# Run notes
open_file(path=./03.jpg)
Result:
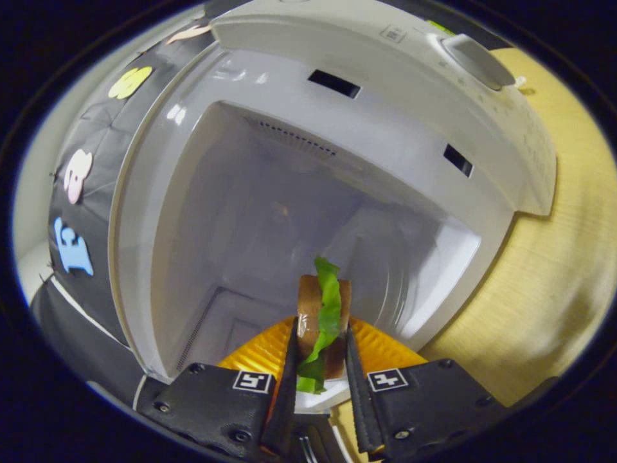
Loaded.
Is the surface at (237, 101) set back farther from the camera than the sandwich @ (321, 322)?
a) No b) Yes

a)

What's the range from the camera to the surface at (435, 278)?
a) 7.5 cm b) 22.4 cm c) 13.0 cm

c)

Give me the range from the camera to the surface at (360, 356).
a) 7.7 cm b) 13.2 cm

a)

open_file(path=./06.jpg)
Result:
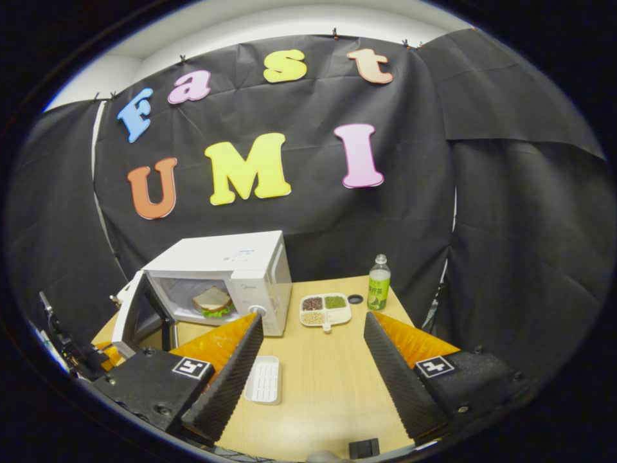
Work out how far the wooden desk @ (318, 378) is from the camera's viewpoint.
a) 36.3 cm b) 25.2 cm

a)

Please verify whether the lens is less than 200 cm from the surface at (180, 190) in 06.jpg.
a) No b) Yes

b)

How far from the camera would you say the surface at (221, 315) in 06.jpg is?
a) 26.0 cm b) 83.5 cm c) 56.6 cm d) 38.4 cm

c)

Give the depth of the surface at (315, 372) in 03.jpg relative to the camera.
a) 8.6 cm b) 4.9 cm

a)

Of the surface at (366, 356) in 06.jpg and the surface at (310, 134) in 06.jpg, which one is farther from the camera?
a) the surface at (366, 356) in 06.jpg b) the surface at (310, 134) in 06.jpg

b)

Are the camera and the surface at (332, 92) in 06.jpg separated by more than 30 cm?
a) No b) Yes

b)

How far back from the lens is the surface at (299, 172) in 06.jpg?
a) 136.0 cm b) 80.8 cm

b)

